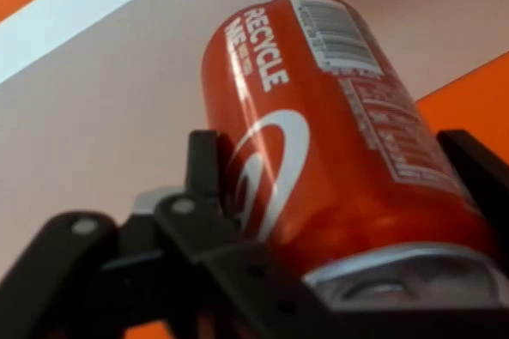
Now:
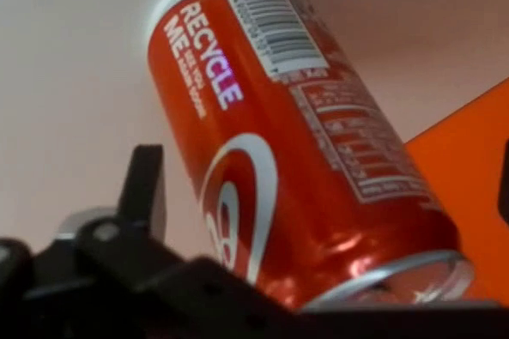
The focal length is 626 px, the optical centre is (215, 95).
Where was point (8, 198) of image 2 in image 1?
[64, 162]
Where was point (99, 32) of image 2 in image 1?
[170, 40]
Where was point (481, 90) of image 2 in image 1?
[441, 84]
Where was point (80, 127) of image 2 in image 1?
[135, 109]
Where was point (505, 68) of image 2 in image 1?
[461, 68]
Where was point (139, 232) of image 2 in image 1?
on the gripper
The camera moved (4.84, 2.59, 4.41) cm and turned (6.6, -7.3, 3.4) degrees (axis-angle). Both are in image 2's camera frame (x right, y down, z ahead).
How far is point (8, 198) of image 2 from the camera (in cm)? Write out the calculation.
In image 1: (64, 162)
Lens distortion: small
Corrected for the turn = (64, 162) rotated by (-6.6, 7.3, -3.4) degrees = (151, 240)
Disparity in x = 151 - 8 = 143 px
Pixels from centre = 151 - 215 = -64 px
Depth = (focal length × move right - pixels from centre × move ahead) / disparity = (626 × 4.84 - (-64) × 4.41) / 143 = (3029.84 - (-282.24)) / 143 = 3312.08 / 143 = 23.2 cm
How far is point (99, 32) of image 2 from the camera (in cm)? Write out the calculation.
In image 1: (170, 40)
Lens distortion: small
Corrected for the turn = (170, 40) rotated by (-6.6, 7.3, -3.4) degrees = (249, 113)
Disparity in x = 249 - 99 = 150 px
Pixels from centre = 249 - 215 = 34 px
Depth = (focal length × move right - pixels from centre × move ahead) / disparity = (626 × 4.84 - 34 × 4.41) / 150 = (3029.84 - 149.94) / 150 = 2879.9 / 150 = 19.2 cm
